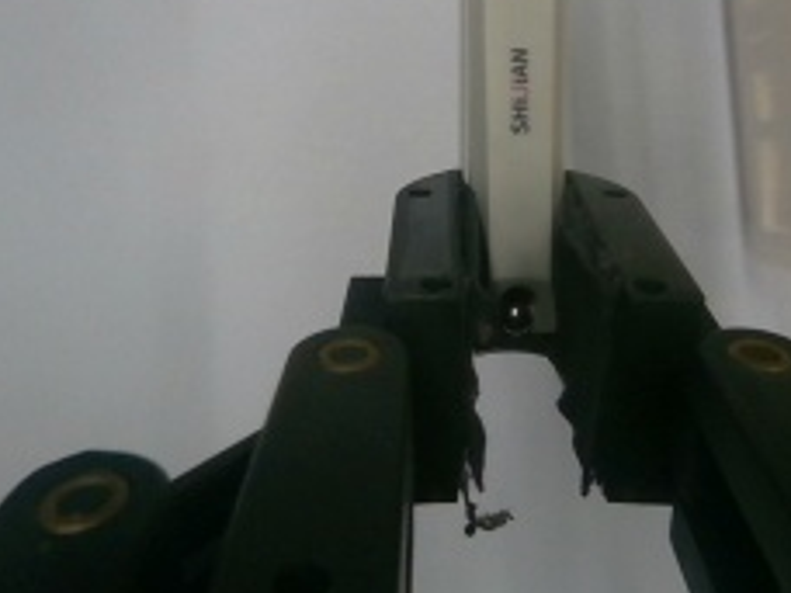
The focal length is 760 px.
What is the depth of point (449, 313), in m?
0.077
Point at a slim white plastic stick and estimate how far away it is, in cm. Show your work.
Position in the image: (511, 43)
Endpoints: (463, 88), (560, 88)
Size in the image = 560 - 463 = 97 px
True size: about 1.1 cm
Distance from the camera = focal length * true size / size in the image = 760 * 1.1 / 97 = 8.6 cm
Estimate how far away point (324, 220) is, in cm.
25.9
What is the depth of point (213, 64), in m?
0.256
